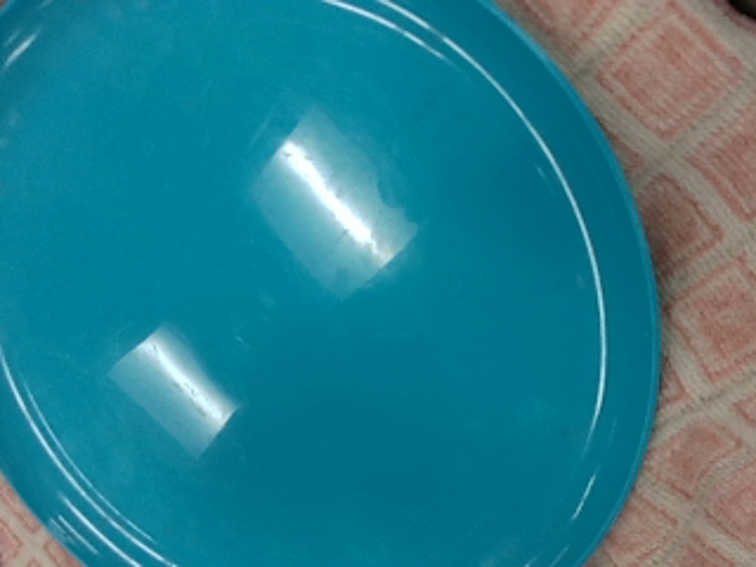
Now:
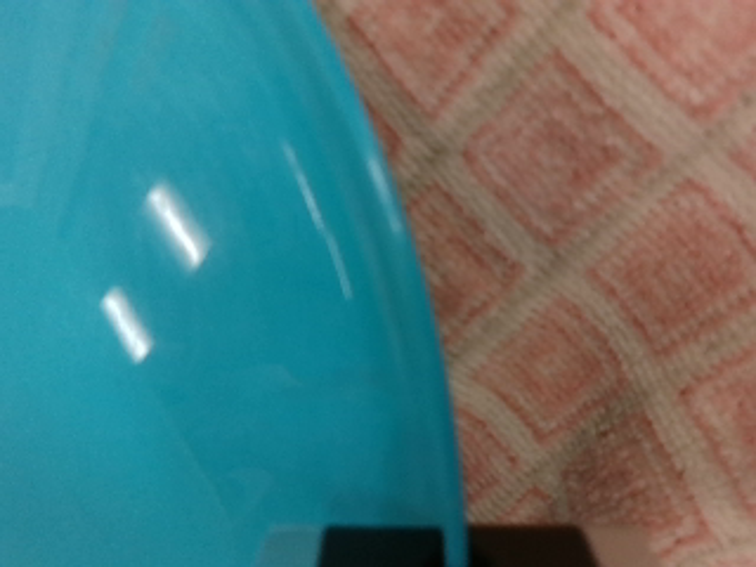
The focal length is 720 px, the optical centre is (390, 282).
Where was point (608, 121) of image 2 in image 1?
[611, 141]
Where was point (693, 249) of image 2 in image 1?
[667, 216]
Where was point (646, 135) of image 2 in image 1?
[634, 148]
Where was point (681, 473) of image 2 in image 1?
[666, 358]
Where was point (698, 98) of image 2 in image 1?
[665, 125]
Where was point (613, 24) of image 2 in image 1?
[611, 83]
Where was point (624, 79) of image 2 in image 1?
[620, 115]
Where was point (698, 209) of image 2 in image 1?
[668, 191]
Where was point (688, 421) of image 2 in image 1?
[669, 325]
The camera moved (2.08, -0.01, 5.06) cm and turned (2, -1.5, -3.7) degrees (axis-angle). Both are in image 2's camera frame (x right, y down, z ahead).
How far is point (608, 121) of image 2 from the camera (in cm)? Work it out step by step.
Match in image 1: (611, 141)
Lens distortion: small
Without the rotation = (611, 141) rotated by (-2, 1.5, 3.7) degrees = (638, 181)
Parallax in y = 181 - 121 = 60 px
Pixels from centre = 181 - 282 = -101 px
Depth = (focal length * move down - pixels from centre * move ahead) / parallax = (720 * (-0.01) - (-101) * 5.06) / 60 = (-7.2 - (-511.06)) / 60 = 503.86 / 60 = 8.4 cm
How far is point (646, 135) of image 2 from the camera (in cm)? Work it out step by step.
Match in image 1: (634, 148)
Lens distortion: small
Without the rotation = (634, 148) rotated by (-2, 1.5, 3.7) degrees = (661, 189)
Parallax in y = 189 - 135 = 54 px
Pixels from centre = 189 - 282 = -93 px
Depth = (focal length * move down - pixels from centre * move ahead) / parallax = (720 * (-0.01) - (-93) * 5.06) / 54 = (-7.2 - (-470.58)) / 54 = 463.38 / 54 = 8.6 cm
